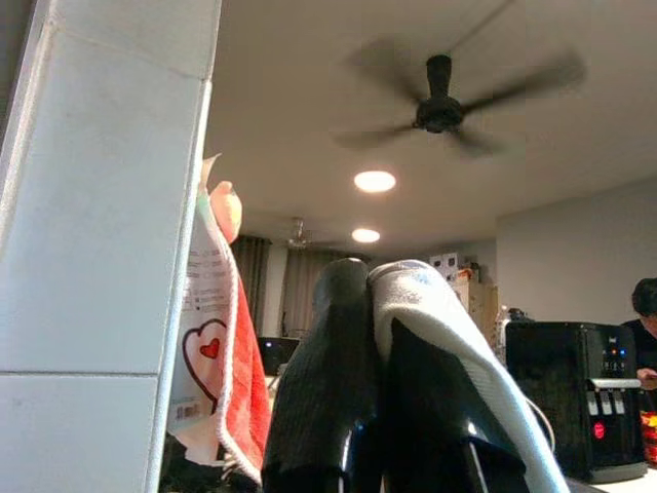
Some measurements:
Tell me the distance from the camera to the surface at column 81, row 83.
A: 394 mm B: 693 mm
A

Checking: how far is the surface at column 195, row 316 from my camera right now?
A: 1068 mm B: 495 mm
B

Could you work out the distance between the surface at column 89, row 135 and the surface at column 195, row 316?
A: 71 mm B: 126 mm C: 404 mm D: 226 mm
D

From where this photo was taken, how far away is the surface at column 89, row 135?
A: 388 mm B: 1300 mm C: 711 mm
A

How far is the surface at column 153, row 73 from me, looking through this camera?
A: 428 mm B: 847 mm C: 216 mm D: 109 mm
A

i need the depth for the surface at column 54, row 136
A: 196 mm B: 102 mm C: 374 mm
C

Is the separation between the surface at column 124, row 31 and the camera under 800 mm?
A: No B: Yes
B

